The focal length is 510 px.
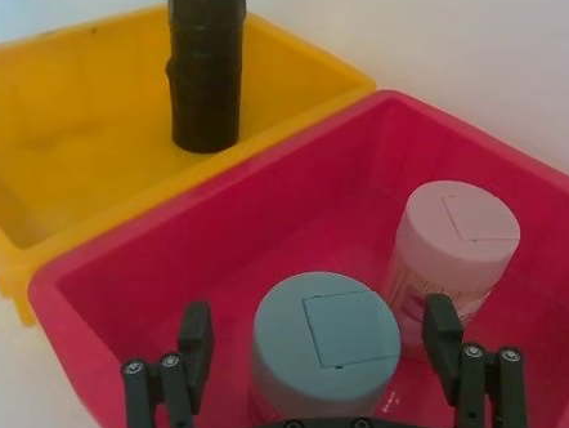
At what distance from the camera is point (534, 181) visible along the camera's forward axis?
27.9 centimetres

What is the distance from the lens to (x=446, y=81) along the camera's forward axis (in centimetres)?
36.5

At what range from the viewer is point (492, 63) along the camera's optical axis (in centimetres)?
33.7

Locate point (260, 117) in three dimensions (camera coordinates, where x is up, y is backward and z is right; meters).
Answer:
(0.077, -0.404, -0.019)

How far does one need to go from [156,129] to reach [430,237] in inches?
9.41

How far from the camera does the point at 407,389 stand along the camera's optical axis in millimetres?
246

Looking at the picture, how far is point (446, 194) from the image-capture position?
0.23 meters

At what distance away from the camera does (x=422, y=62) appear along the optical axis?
14.62 inches

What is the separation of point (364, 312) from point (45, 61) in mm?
277

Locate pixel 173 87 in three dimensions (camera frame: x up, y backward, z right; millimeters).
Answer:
(85, -338, -74)

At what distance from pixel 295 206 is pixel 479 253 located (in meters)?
0.12

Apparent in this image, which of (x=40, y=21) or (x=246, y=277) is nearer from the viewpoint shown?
(x=246, y=277)

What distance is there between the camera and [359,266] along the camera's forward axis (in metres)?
0.30

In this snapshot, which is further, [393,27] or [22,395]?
[393,27]

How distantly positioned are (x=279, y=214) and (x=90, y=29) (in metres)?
0.19

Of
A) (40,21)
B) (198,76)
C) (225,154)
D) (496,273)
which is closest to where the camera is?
(496,273)

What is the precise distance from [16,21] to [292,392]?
48.4cm

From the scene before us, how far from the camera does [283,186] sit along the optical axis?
0.915 ft

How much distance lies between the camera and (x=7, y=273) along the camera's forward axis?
19.5cm

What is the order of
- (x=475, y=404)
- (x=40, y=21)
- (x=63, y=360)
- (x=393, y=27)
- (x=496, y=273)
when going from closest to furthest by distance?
(x=475, y=404), (x=63, y=360), (x=496, y=273), (x=393, y=27), (x=40, y=21)

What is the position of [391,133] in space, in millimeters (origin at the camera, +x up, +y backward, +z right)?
(53, -331, 71)

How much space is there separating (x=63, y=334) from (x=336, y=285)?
0.10 meters

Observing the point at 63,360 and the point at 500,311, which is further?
the point at 500,311
